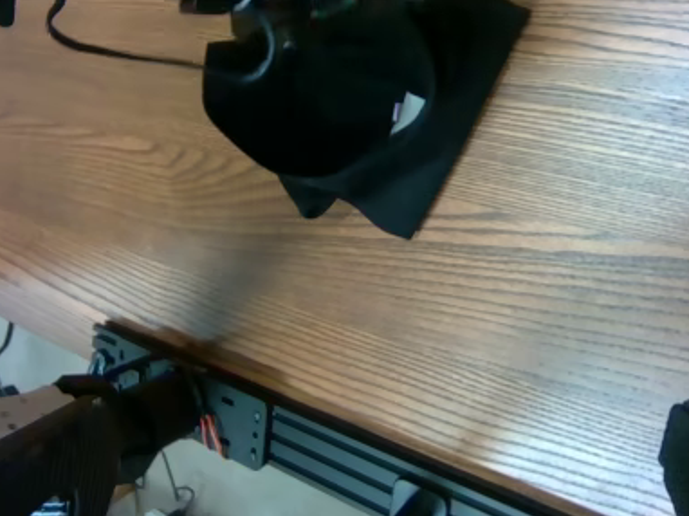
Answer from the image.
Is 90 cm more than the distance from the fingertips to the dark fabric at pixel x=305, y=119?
Yep
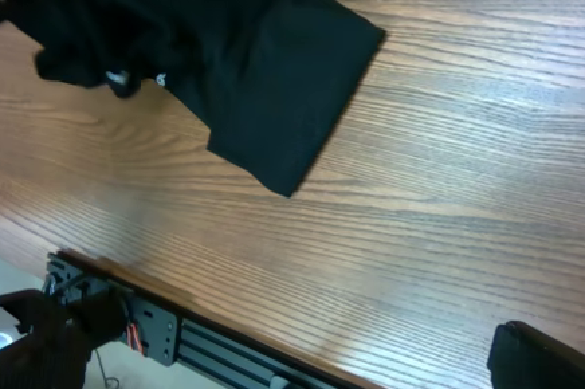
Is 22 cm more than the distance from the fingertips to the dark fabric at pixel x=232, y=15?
Nope
